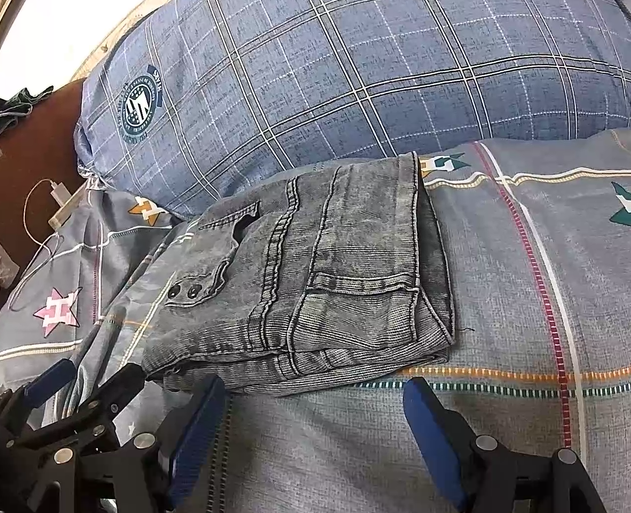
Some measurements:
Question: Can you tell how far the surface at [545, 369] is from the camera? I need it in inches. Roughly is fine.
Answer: 5 in

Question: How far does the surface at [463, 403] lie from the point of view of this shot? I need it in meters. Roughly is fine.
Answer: 0.14 m

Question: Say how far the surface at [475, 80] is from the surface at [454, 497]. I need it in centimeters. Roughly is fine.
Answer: 48 cm

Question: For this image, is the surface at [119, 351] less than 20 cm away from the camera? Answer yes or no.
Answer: No

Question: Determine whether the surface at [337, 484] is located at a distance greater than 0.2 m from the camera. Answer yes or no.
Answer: No

